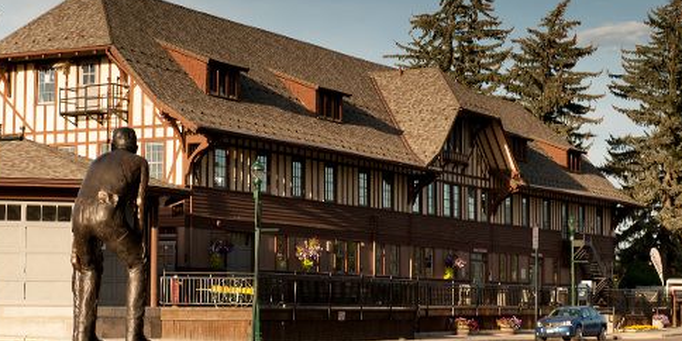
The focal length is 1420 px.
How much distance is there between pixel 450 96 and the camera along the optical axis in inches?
2433

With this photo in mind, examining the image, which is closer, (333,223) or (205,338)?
(205,338)

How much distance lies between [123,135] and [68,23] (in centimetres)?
3234

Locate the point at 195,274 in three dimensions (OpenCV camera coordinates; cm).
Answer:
(-452, 321, 4405)

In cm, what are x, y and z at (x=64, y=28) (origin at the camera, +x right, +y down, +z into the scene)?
(-959, -491, 4914)

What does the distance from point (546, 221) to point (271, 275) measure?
32249 mm

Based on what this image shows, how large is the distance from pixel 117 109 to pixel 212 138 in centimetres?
363

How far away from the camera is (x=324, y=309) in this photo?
44311 mm

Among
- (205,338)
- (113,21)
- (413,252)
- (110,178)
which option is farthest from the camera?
(413,252)

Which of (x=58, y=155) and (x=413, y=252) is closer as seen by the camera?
(x=58, y=155)

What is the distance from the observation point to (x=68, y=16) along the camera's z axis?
5011 cm

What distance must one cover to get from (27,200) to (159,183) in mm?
4986

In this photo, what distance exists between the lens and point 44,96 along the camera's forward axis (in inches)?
1949

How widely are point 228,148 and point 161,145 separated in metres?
2.52

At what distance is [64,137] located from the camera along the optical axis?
49296mm

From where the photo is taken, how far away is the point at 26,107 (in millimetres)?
49863

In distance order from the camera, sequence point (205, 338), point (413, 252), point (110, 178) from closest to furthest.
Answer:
point (110, 178), point (205, 338), point (413, 252)

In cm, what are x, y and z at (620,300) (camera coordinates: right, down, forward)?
(1342, 626, 6858)

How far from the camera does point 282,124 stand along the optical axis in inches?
2009

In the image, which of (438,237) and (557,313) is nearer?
(557,313)

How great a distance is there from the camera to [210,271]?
46.4 meters

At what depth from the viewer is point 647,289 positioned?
251 feet

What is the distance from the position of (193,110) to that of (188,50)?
170 inches
